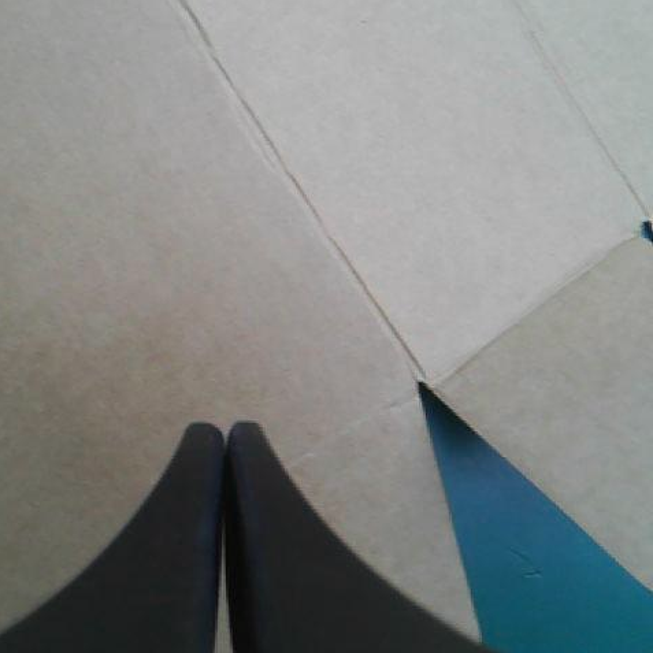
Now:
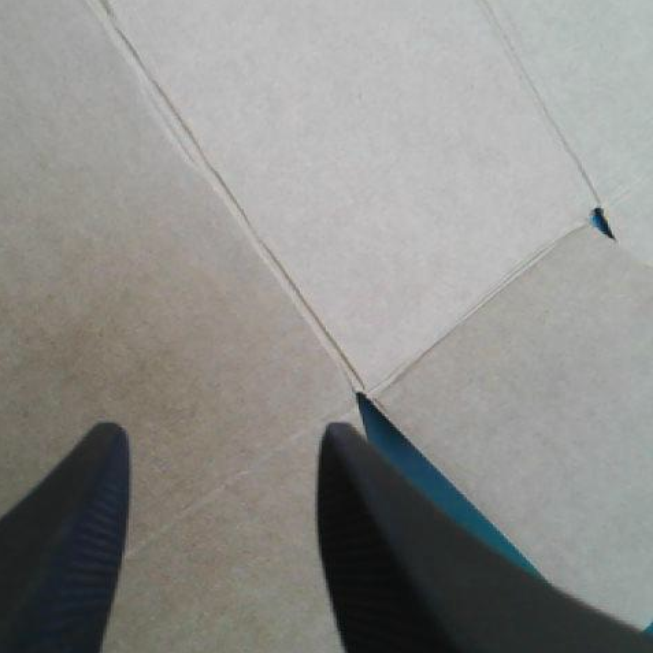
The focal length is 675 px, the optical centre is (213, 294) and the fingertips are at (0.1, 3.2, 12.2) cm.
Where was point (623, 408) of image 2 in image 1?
out of view
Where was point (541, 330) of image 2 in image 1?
[595, 327]
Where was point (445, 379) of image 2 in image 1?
[503, 371]
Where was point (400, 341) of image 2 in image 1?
[460, 335]
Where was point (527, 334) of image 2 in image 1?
[582, 331]
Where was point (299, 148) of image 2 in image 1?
[367, 158]
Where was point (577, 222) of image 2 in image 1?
[627, 233]
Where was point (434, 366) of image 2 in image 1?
[493, 359]
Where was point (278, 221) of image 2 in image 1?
[347, 220]
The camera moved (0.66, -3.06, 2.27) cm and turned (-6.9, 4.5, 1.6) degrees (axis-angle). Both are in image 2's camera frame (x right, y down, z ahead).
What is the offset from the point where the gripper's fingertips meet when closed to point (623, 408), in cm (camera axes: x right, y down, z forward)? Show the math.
Same point in image 1: out of view, so can't triangulate
Estimated depth ≈ 19.0 cm
Right of the camera = (x - centre x) × depth / focal length = (623 - 213) × 19.0 / 675 = 11.5 cm
Down from the camera = (y - centre y) × depth / focal length = (408 - 294) × 19.0 / 675 = 3.2 cm
Offset = (right, down, depth) - fingertips = (11.5, 3.2, 19.0) - (0.1, 3.2, 12.2) = (11.4, 0.0, 6.8) cm
If I closed now, would that point be between the fingertips? no
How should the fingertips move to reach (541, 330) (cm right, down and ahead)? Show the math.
Same point in image 1: (595, 327)
Lens distortion: small
With the camera's turn undone = (595, 327) rotated by (6.9, -4.5, -1.6) degrees = (528, 236)
Shift in y = 236 - 330 = -94 px
Pixels from centre = 236 - 294 = -58 px
Depth = (focal length × move down - pixels from centre × move ahead) / shift = (675 × (-3.06) - (-58) × 2.27) / (-94) = (-2065.5 - (-131.66)) / (-94) = -1933.84 / (-94) = 20.6 cm
Right of the camera = (x - centre x) × depth / focal length = (541 - 213) × 20.6 / 675 = 10.0 cm
Down from the camera = (y - centre y) × depth / focal length = (330 - 294) × 20.6 / 675 = 1.1 cm
Offset = (right, down, depth) - fingertips = (10.0, 1.1, 20.6) - (0.1, 3.2, 12.2) = (9.9, -2.1, 8.4) cm
If I closed now, would that point be between the fingertips? no
